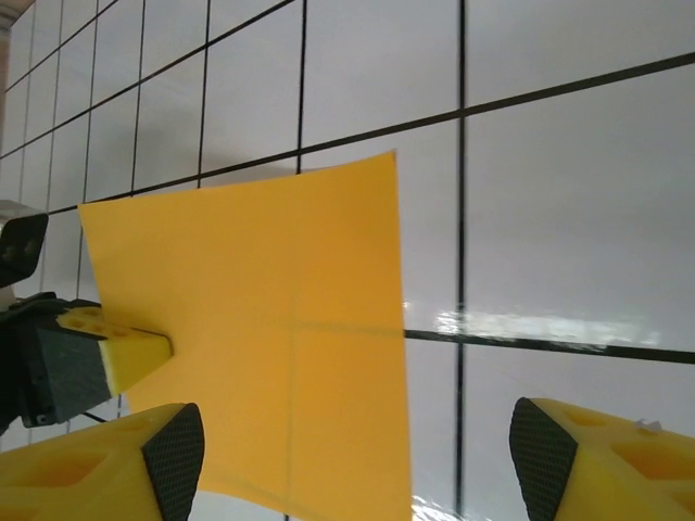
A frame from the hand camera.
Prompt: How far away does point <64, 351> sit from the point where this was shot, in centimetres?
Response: Around 23 cm.

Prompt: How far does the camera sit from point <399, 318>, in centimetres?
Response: The camera is 20 cm from point <399, 318>.

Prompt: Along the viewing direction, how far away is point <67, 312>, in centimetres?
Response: Approximately 26 cm.

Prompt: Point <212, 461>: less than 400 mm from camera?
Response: yep

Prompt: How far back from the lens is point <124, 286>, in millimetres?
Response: Its depth is about 260 mm.

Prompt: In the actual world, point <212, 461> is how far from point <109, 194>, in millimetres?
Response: 269 mm

